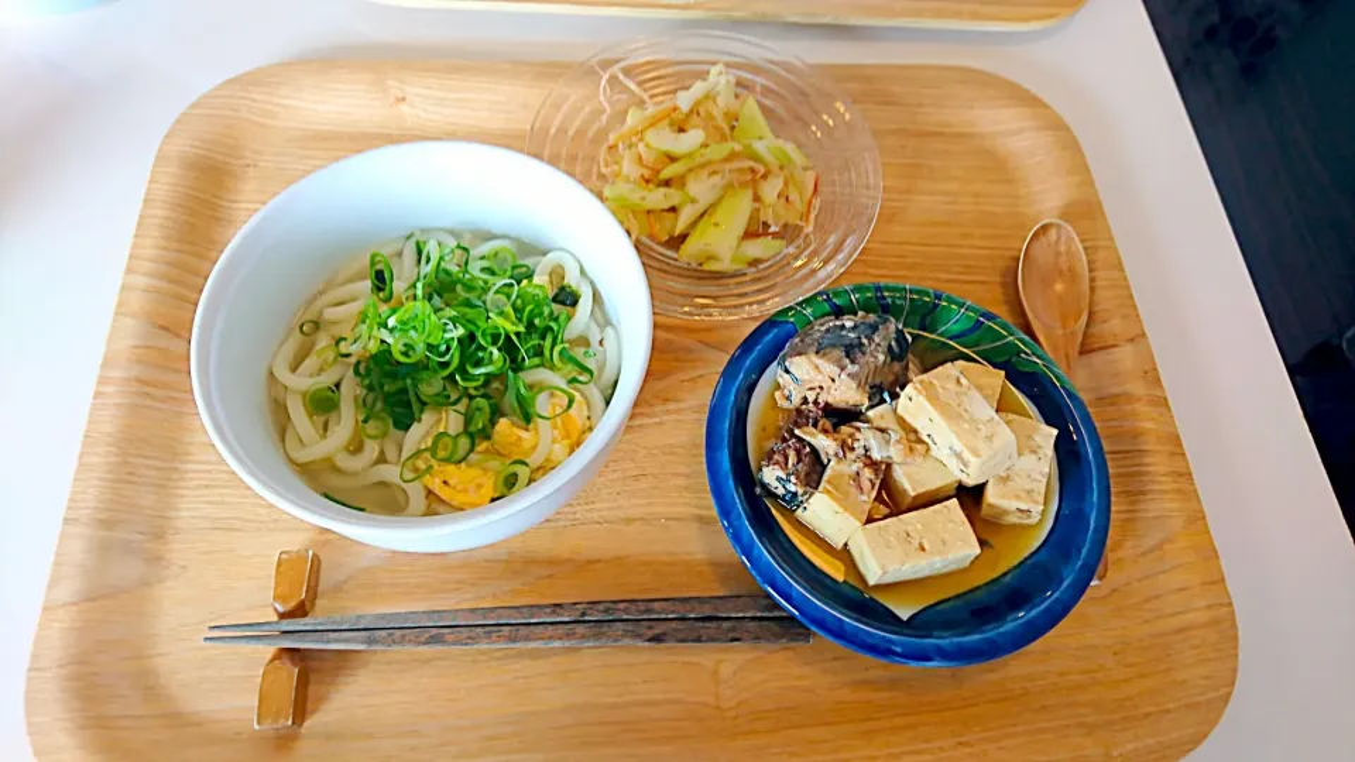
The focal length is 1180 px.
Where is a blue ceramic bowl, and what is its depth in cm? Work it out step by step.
Pixel: (966, 611)
Opposite edges: (726, 369), (1081, 594)
Span in the image = √((1081 − 726)² + (594 − 369)²) = 420 px
Real span ≈ 13.7 cm
Distance = focal length × real span / span in the image = 1180 × 13.7 / 420 = 38.5 cm
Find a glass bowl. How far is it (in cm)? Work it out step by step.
Pixel: (786, 116)
Opposite edges: (572, 71), (863, 243)
Span in the image = √((863 − 572)² + (243 − 71)²) = 338 px
Real span ≈ 14.0 cm
Distance = focal length × real span / span in the image = 1180 × 14.0 / 338 = 48.9 cm
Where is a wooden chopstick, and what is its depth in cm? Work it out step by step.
Pixel: (542, 634)
Opposite edges: (203, 638), (809, 634)
Span in the image = √((809 − 203)² + (638 − 634)²) = 606 px
Real span ≈ 19.7 cm
Distance = focal length × real span / span in the image = 1180 × 19.7 / 606 = 38.4 cm
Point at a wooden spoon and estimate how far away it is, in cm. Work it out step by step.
Pixel: (1056, 297)
Opposite edges: (1045, 220), (1098, 582)
Span in the image = √((1098 − 1045)² + (582 − 220)²) = 366 px
Real span ≈ 14.2 cm
Distance = focal length × real span / span in the image = 1180 × 14.2 / 366 = 45.8 cm
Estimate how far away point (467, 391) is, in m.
0.414
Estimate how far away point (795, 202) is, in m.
0.471
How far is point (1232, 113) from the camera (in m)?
0.563
